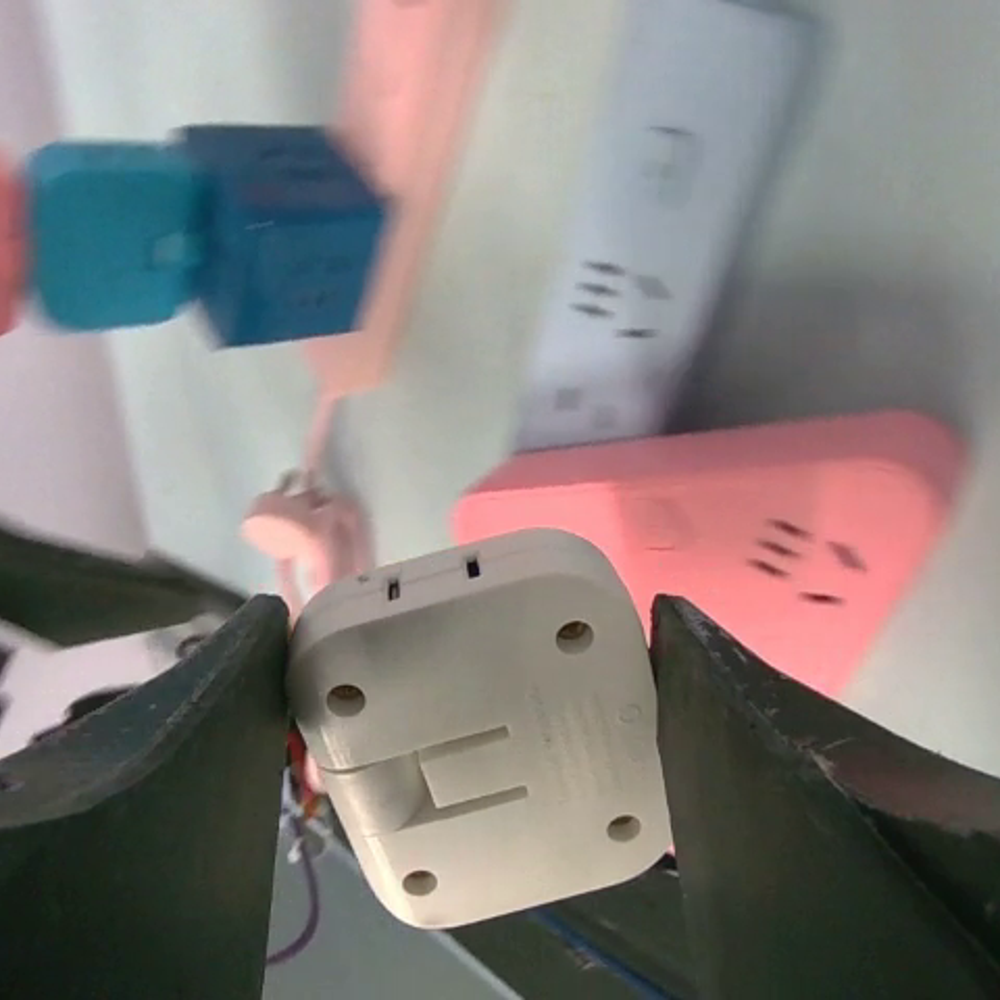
### To get to the blue cube socket seen at (115, 192), what vertical direction in the photo does the white plug seen at (471, 671) need to move in?
up

### Suppose the white plug seen at (471, 671) doesn't move. Would the blue cube socket seen at (115, 192) have to travel farther from the camera or closer to the camera to reach it?
closer

### in this photo, which way does the blue cube socket seen at (115, 192) have to slide to end up at the white plug seen at (471, 671): right or left?
right

### Is the width of the blue cube socket seen at (115, 192) shorter than 9 centimeters?
Yes.

